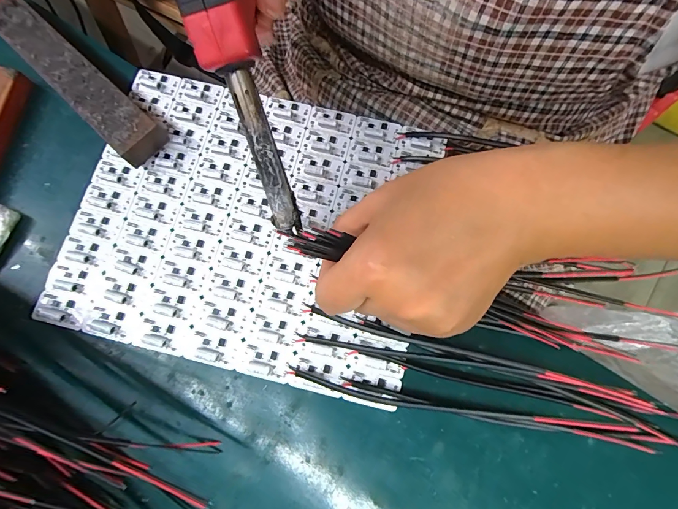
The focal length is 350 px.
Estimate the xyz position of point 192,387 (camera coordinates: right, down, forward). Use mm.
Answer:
(-93, 85, 220)

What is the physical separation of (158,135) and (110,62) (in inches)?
3.94

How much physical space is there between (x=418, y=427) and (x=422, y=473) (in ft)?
0.085

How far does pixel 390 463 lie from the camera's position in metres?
0.211

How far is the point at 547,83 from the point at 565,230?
0.341 feet

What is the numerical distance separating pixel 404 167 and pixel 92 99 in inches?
8.73

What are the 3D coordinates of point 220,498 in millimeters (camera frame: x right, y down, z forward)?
(-70, 145, 205)

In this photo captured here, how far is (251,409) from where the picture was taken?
0.712 feet

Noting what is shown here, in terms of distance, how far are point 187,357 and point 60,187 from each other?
0.510 feet

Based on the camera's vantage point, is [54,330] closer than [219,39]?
No

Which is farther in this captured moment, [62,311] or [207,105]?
[207,105]

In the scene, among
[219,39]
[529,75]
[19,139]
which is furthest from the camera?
[19,139]

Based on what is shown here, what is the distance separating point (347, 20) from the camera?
0.235 meters

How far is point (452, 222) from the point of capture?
0.504 ft

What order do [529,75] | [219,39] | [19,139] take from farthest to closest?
[19,139] → [529,75] → [219,39]

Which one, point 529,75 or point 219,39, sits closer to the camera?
point 219,39

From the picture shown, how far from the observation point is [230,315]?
22.8 cm

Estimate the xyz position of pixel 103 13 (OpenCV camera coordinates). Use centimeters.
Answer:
(-45.4, -46.4, 66.5)

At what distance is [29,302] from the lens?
0.229 m

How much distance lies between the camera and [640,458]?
21.1 centimetres

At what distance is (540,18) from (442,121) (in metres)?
0.104

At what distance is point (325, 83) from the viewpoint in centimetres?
29.5

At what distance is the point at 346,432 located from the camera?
215 mm
